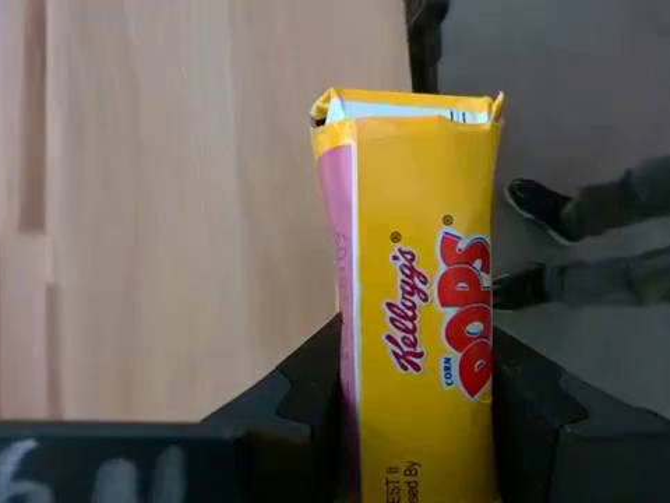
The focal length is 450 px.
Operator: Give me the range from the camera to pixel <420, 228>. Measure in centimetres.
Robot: 7.2
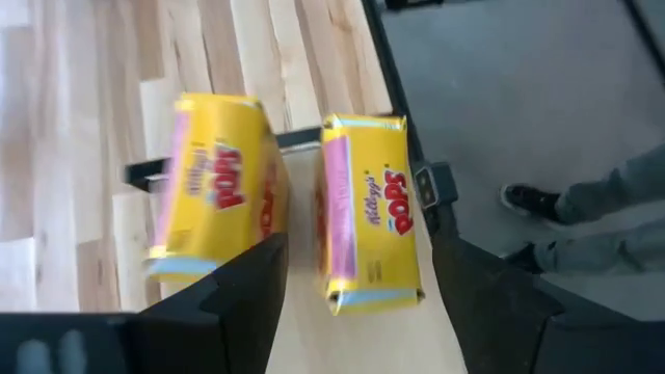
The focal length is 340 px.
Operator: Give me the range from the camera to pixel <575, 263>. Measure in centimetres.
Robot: 99.8
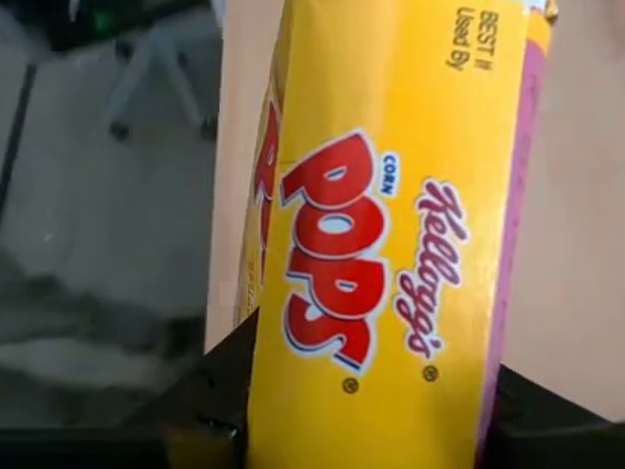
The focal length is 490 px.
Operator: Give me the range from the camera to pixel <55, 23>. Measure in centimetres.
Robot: 56.8
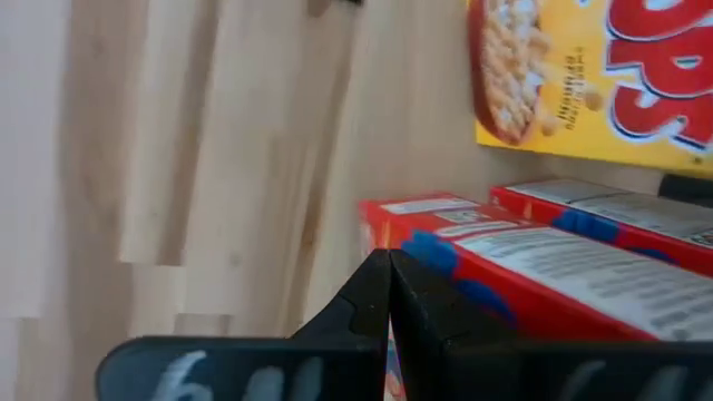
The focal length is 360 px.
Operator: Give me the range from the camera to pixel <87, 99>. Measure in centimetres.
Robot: 24.0
